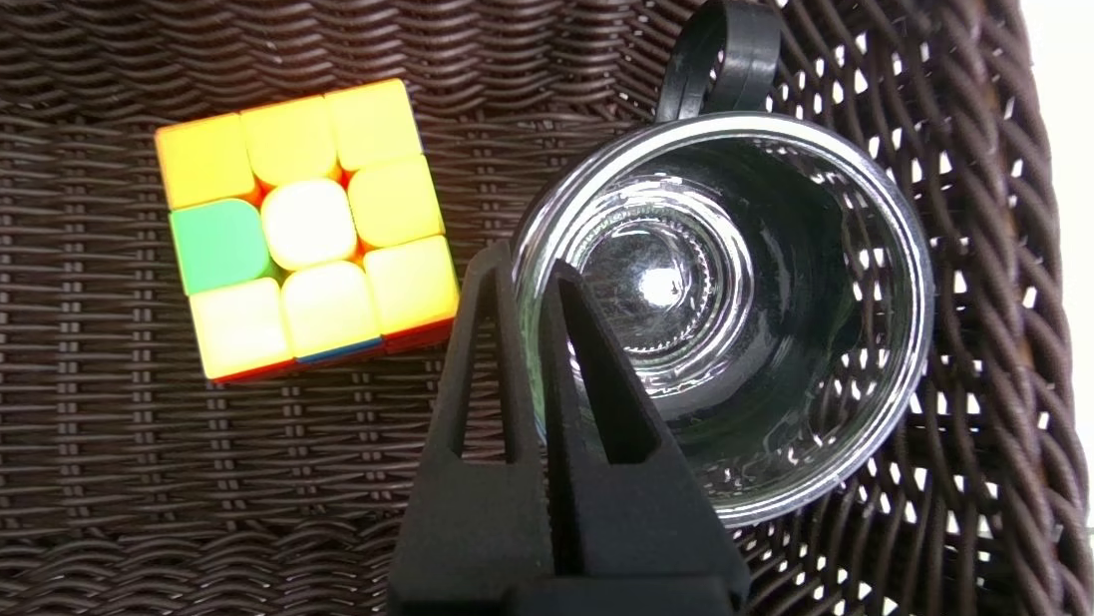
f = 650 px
For my lab report, what is the width of the cube @ x=304, y=224? Give it in meters.
0.018 metres.

